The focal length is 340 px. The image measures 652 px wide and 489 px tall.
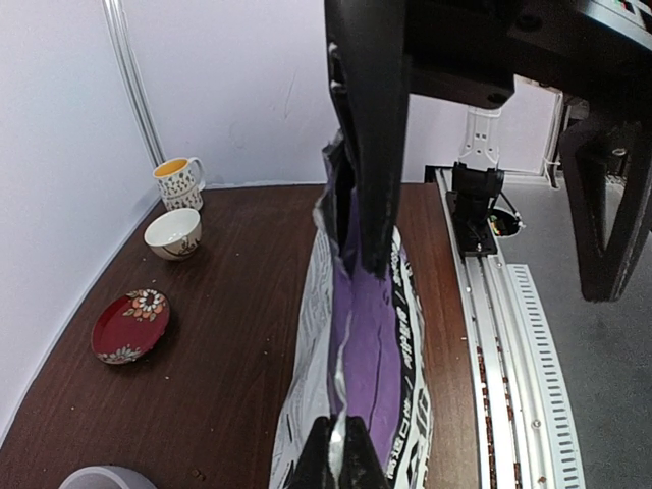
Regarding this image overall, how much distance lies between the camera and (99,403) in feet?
1.288

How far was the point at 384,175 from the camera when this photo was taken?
0.079 metres

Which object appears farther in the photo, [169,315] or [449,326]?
[169,315]

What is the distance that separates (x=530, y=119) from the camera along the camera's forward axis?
0.663m

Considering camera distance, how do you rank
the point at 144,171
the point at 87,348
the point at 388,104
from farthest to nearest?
the point at 144,171 → the point at 87,348 → the point at 388,104

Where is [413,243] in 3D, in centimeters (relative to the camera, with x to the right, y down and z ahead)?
(13.8, -1.9, 59.8)

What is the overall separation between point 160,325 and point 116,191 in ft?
1.358

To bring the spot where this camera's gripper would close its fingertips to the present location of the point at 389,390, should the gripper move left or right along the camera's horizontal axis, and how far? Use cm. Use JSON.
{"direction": "right", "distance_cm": 2.0}

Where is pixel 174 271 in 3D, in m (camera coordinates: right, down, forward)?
(-0.304, 0.031, 0.601)

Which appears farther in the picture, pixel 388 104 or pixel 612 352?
pixel 612 352

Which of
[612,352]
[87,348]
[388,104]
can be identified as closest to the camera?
[388,104]

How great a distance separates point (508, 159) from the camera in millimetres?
740

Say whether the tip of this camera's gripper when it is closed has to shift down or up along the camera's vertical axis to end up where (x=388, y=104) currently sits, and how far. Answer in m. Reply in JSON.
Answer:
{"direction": "up", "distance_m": 0.087}

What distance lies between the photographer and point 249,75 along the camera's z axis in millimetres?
690

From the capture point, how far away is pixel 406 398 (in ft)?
0.452

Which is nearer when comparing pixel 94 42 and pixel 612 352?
pixel 612 352

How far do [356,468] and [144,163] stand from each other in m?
0.936

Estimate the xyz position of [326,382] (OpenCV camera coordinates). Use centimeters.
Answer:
(-0.2, 3.5, 9.1)

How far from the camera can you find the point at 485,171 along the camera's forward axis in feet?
1.678

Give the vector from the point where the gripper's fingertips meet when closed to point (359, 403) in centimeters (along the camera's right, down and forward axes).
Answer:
(0.7, -0.3, 1.5)

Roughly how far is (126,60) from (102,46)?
0.083 meters

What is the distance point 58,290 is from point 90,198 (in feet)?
0.706

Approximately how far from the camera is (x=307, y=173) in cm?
83.5

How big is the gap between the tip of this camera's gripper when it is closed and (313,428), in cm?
1.4

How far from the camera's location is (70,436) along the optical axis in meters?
0.348

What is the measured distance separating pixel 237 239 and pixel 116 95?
49.7cm

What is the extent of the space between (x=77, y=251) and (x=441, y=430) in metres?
0.733
